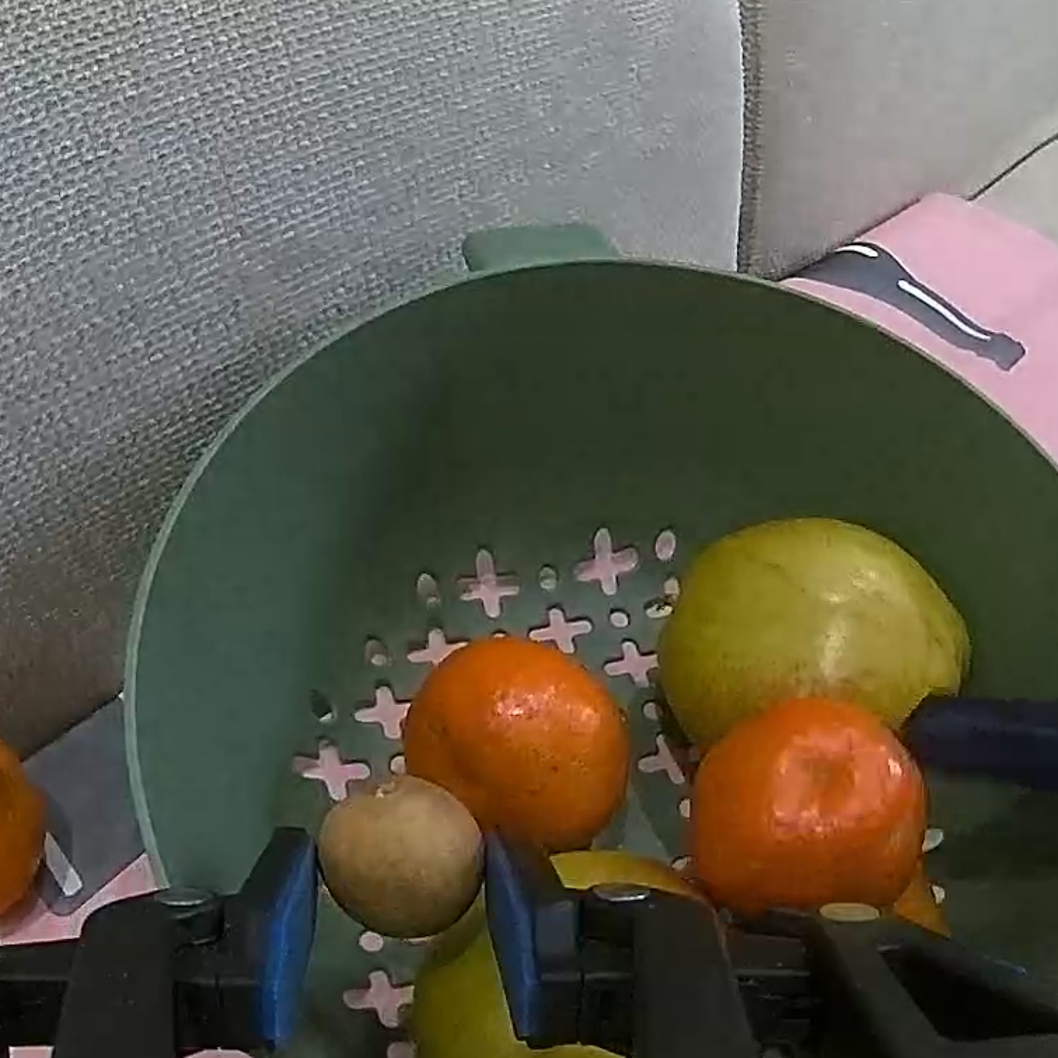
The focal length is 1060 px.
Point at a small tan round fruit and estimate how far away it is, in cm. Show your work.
Location: (402, 852)
Edges: (372, 791), (437, 932)
Apparent size = sqrt((437 - 372)**2 + (932 - 791)**2) = 155 px
True size ~ 2.2 cm
Depth = focal length * true size / apparent size = 1060 * 2.2 / 155 = 15.0 cm
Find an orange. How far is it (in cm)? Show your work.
Location: (512, 726)
Edges: (432, 673), (615, 808)
Apparent size = sqrt((615 - 432)**2 + (808 - 673)**2) = 227 px
True size ~ 4.3 cm
Depth = focal length * true size / apparent size = 1060 * 4.3 / 227 = 20.1 cm
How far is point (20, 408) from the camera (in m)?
0.194
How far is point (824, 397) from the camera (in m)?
0.227
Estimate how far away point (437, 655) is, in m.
0.237
